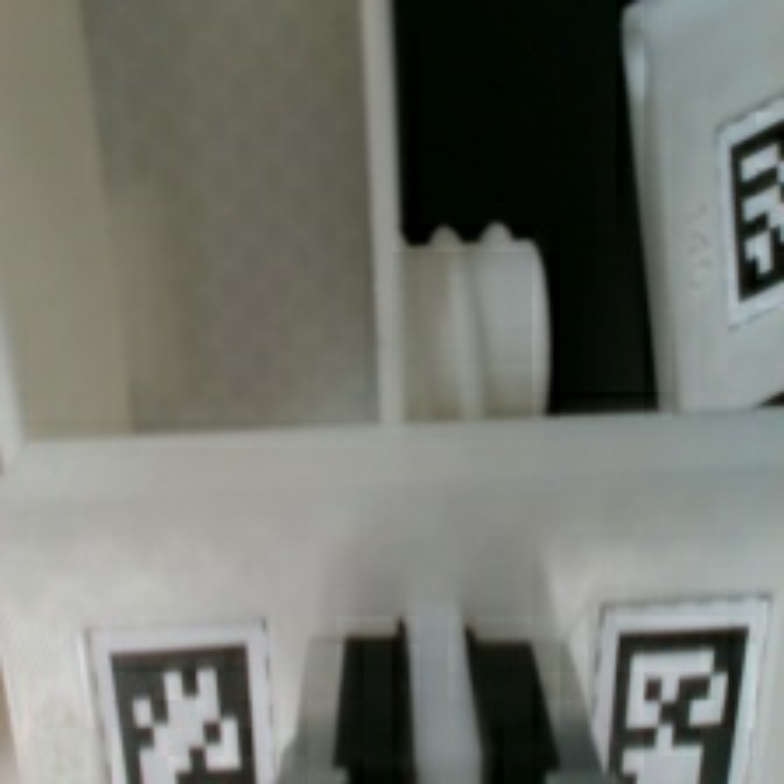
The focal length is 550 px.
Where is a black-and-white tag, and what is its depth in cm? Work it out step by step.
Location: (176, 705)
Edges: (98, 710), (266, 704)
Apparent size = √((266 − 98)² + (710 − 704)²) = 168 px
Actual size ≈ 2.2 cm
Distance from the camera = focal length × actual size / apparent size = 550 × 2.2 / 168 = 7.2 cm
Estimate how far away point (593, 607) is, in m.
0.074
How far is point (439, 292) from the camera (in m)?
0.084
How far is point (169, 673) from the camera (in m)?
0.074
